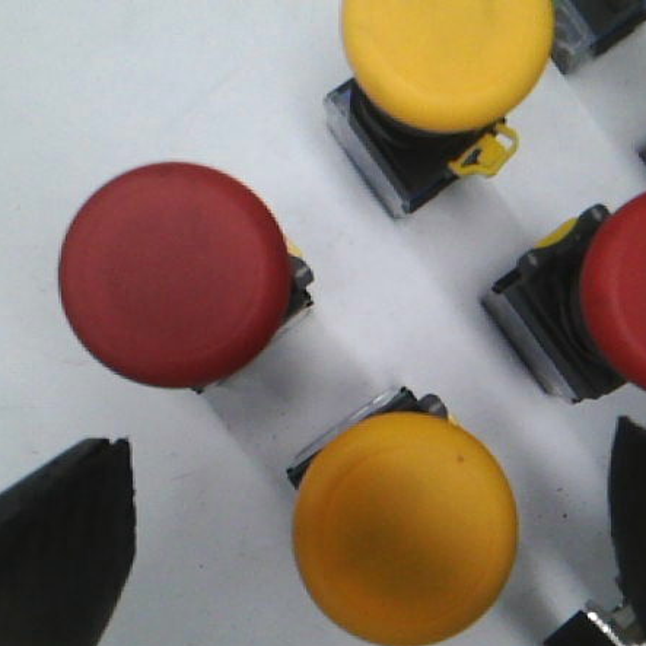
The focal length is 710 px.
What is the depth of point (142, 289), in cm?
11.8
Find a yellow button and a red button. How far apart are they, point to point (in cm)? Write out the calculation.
Yellow button: at (404, 528), depth ≈ 11.8 cm
Red button: at (174, 266), depth ≈ 11.9 cm
Difference across the image ≈ 5.8 cm
Depth difference = 11.9 - 11.8 = 0.1 cm
Distance = √(difference across the image² + depth difference²) = √(5.8² + 0.1²) = 5.8 cm
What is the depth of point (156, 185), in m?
0.120
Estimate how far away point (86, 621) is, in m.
0.089
